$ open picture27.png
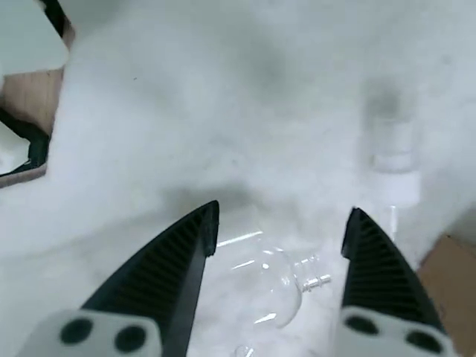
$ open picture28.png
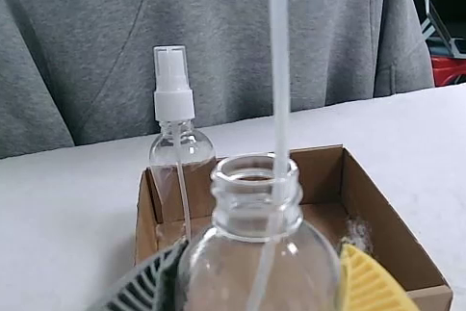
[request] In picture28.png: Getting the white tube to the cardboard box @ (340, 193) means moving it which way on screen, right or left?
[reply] right
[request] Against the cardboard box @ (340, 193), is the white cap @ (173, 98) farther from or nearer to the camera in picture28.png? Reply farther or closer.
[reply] closer
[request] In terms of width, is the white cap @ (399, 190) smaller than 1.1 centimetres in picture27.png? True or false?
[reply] false
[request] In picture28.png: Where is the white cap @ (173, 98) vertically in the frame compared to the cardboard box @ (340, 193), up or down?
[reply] up
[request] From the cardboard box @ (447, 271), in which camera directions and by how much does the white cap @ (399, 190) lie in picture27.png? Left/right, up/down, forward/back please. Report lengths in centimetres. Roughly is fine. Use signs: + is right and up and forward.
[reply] [-4, 5, -2]
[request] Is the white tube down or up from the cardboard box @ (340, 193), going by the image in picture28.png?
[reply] up
